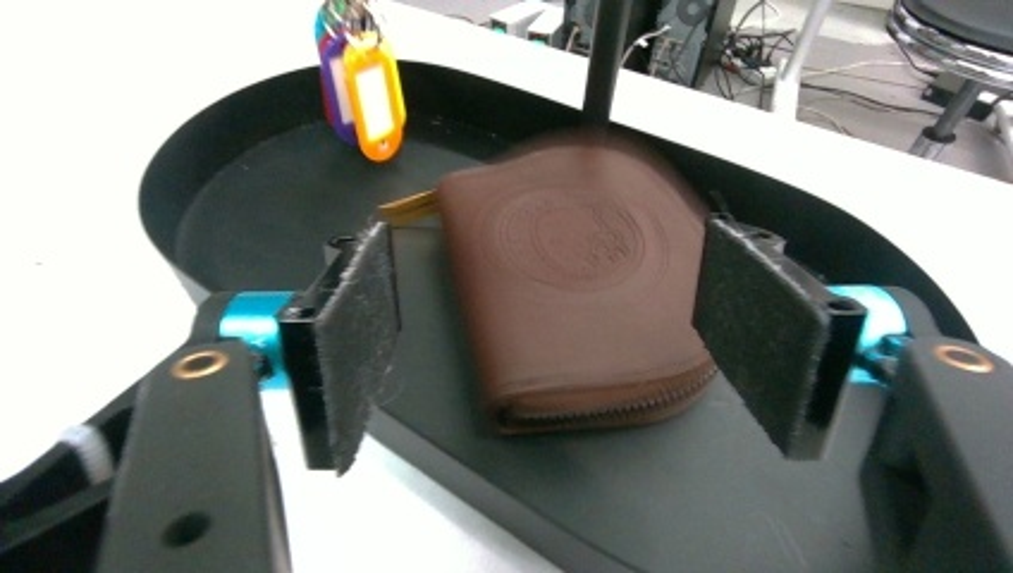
**Question:** Figure out the length of the orange tag. No need to be exact.
**Answer:** 2 inches

**Question:** 2 inches of clearance, enough for the orange tag? Yes or no?
**Answer:** yes

**Question:** I'm trying to figure out if the orange tag or the tray is closer to the camera. Which?
**Answer:** the tray

